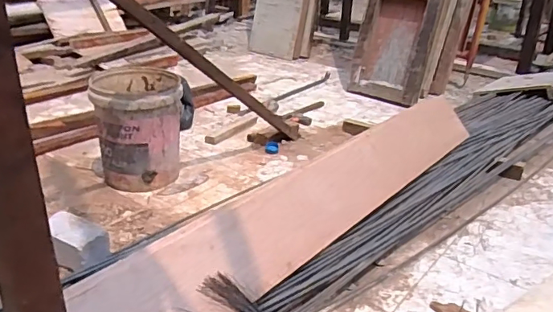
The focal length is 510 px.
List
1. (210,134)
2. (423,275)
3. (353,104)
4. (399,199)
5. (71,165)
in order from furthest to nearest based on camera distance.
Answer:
(353,104), (210,134), (71,165), (399,199), (423,275)

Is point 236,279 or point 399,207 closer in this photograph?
point 236,279

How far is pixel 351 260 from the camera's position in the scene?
133.8 centimetres

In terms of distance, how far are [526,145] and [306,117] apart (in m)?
0.953

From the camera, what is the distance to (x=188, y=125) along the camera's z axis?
2261 millimetres

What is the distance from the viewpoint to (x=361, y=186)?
147.2 cm

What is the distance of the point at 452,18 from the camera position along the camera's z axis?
8.634 ft

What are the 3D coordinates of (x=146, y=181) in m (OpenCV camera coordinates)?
(-0.443, 0.086, 1.724)

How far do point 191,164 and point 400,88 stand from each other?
1.260m

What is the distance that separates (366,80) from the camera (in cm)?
274.5

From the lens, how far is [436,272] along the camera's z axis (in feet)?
4.620

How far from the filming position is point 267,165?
77.24 inches

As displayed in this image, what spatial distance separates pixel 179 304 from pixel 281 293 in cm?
25.5

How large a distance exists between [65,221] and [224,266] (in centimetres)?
57.2

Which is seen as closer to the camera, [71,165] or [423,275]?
[423,275]

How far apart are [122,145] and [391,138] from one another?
2.915 ft

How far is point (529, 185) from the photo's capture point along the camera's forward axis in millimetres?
1871

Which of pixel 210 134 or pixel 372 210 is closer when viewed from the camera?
pixel 372 210

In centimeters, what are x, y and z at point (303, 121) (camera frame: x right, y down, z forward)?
(12.5, -15.9, 235.0)

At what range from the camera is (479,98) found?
8.562ft

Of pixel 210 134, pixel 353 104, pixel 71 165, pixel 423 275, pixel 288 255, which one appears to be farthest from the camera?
pixel 353 104

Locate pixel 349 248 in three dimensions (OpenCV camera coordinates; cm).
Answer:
(19.2, 24.3, 133.5)

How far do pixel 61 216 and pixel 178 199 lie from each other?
1.360 ft
